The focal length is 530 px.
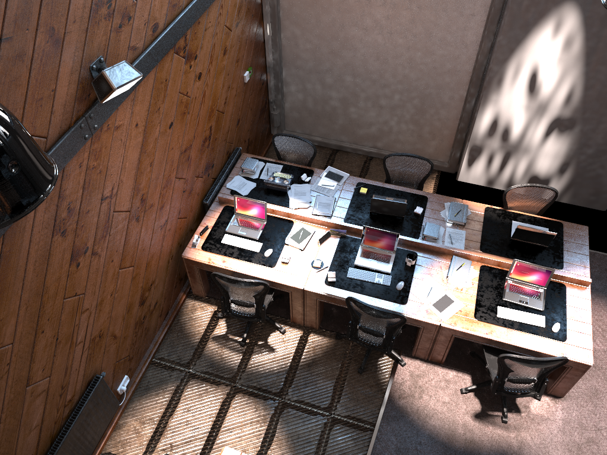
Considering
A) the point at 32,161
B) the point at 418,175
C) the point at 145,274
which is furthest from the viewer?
the point at 418,175

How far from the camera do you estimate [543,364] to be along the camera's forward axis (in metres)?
4.45

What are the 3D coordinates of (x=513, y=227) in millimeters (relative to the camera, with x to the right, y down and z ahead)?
(2287, -3, 5737)

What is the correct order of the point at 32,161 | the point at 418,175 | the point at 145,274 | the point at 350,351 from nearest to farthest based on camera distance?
the point at 32,161 → the point at 145,274 → the point at 350,351 → the point at 418,175

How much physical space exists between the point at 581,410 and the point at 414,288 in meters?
2.03

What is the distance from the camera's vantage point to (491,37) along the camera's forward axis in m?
5.86

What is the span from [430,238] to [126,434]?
3.65m

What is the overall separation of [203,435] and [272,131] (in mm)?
4458

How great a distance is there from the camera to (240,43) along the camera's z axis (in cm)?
606

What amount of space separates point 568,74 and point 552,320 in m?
2.64

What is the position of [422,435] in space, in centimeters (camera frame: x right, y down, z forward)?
(114, 200, 506)

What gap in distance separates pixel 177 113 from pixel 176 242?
4.63 ft

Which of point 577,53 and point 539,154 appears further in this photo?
point 539,154

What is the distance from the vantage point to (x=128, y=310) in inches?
196

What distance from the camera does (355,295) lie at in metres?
5.24

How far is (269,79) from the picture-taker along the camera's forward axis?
7.18 metres

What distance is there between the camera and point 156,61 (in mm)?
4366

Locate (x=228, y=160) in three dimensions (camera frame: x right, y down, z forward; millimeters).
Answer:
(-919, -818, 6446)

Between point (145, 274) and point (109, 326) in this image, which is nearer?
point (109, 326)

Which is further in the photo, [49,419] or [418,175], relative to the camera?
[418,175]

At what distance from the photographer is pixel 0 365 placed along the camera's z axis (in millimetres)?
3500

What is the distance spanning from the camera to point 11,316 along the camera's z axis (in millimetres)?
3490

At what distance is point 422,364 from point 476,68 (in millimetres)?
3466
